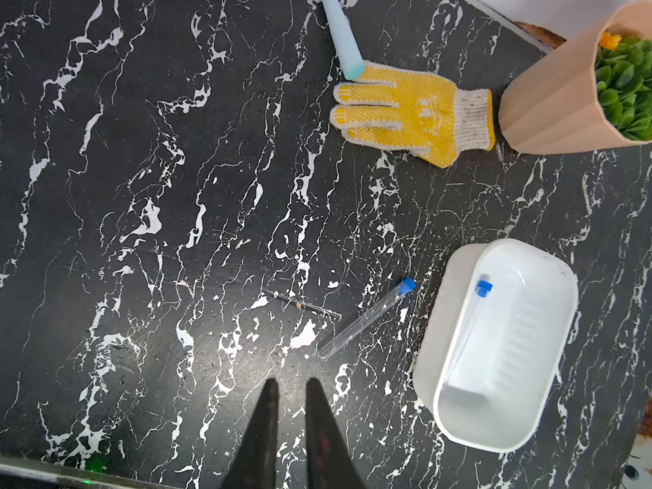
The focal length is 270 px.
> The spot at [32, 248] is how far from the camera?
Approx. 10.3 inches
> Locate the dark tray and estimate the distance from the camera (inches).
Not in frame
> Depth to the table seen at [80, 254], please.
Approx. 10.9 inches
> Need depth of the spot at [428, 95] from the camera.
Approx. 15.1 inches
